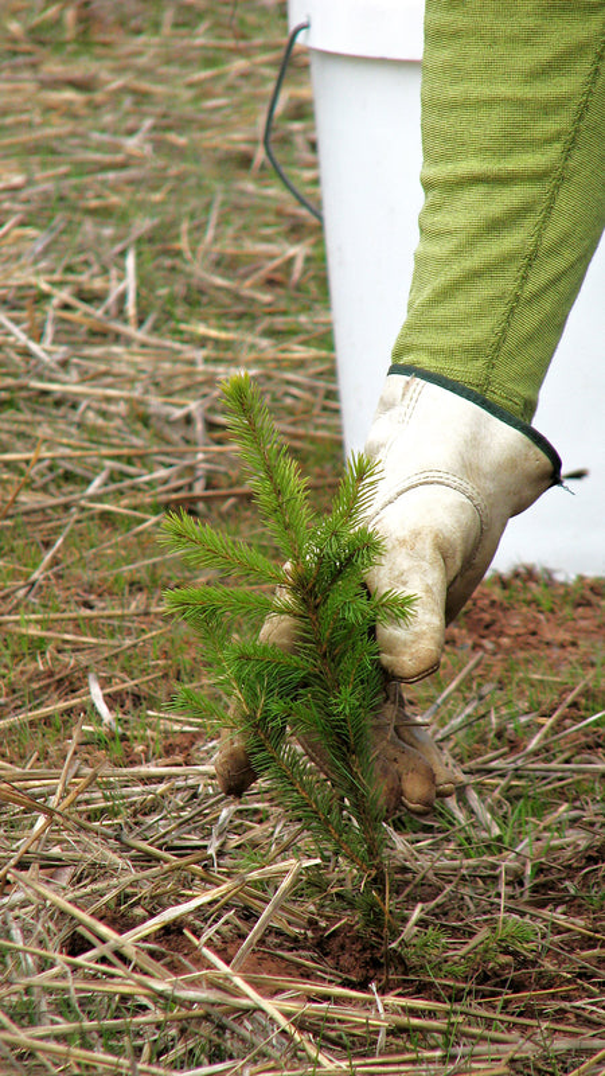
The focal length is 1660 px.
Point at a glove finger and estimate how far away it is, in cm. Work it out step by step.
Location: (421, 573)
Edge pixels: (404, 681), (434, 487)
Size in pixels = √((434 - 404)² + (681 - 487)²) = 196 px
Real size ≈ 10.1 cm
Depth = focal length × real size / size in pixels = 1660 × 10.1 / 196 = 85.5 cm
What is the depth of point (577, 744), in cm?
115.0
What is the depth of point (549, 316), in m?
0.906
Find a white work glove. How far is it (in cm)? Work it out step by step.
Location: (426, 560)
Edge pixels: (386, 810), (475, 394)
Size in pixels = √((475 - 386)² + (810 - 394)²) = 425 px
Real size ≈ 22.8 cm
Depth = focal length × real size / size in pixels = 1660 × 22.8 / 425 = 89.1 cm
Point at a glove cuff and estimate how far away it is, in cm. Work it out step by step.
Location: (486, 408)
Edge pixels: (394, 362), (559, 456)
Size in pixels = √((559 - 394)² + (456 - 362)²) = 190 px
Real size ≈ 10.3 cm
Depth = focal length × real size / size in pixels = 1660 × 10.3 / 190 = 90.0 cm
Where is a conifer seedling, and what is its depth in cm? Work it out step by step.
Location: (321, 636)
Edge pixels: (245, 374), (374, 911)
Size in pixels = √((374 - 245)² + (911 - 374)²) = 552 px
Real size ≈ 28.4 cm
Depth = focal length × real size / size in pixels = 1660 × 28.4 / 552 = 85.4 cm
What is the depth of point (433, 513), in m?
0.866
